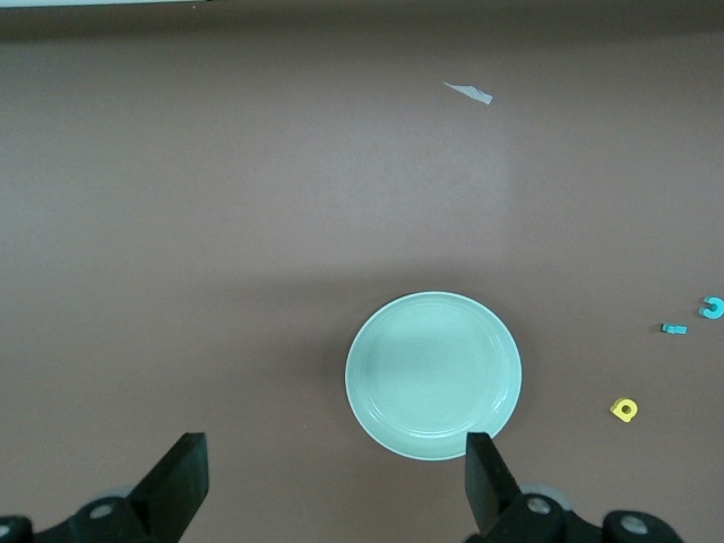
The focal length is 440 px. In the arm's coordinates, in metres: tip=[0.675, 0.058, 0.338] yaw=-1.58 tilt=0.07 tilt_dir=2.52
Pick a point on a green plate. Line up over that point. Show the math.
Green plate: at (434, 376)
Where the gripper would land: (369, 286)
Error right in the image ≈ 0.075 m
Error up in the image ≈ -0.106 m
Image right, in the arm's axes = (cos(yaw), sin(yaw)) = (cos(-1.58), sin(-1.58)) = (-0.009, -1.000)
Image up, in the arm's axes = (-sin(yaw), cos(yaw)) = (1.000, -0.009)
Move = error right × image right + error up × image up = 0.075 × (-0.009, -1.000) + (-0.106) × (1.000, -0.009) = (-0.107, -0.074) m
Target = tip + move = (0.675, 0.058) + (-0.107, -0.074) = (0.568, -0.016) m
Length of the move = √((-0.107)² + (-0.074)²) = 0.130 m
Lined up to begin with (within 0.02 m)? 0.130 ≥ 0.02, so no
